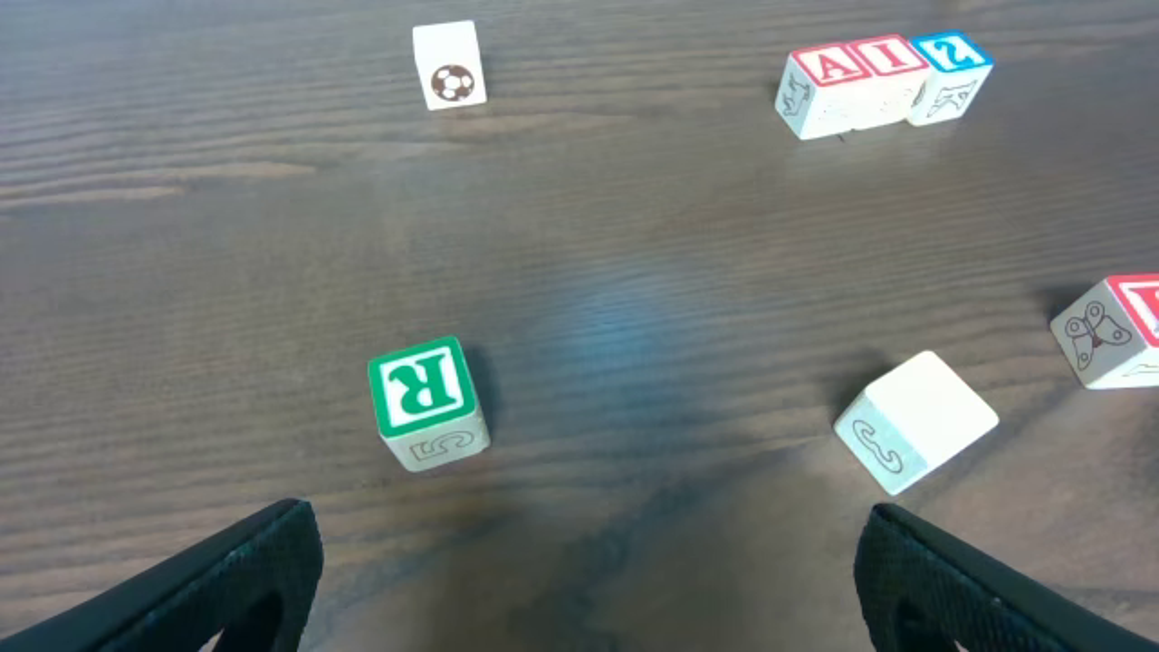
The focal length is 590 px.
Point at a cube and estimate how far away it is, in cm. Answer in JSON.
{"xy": [1105, 328], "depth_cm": 20.6}
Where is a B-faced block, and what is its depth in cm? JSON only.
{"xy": [826, 75], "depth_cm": 27.0}
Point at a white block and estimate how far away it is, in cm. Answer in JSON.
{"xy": [448, 62], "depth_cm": 28.2}
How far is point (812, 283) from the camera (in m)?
0.242
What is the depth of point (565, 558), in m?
0.185
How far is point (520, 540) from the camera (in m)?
0.187
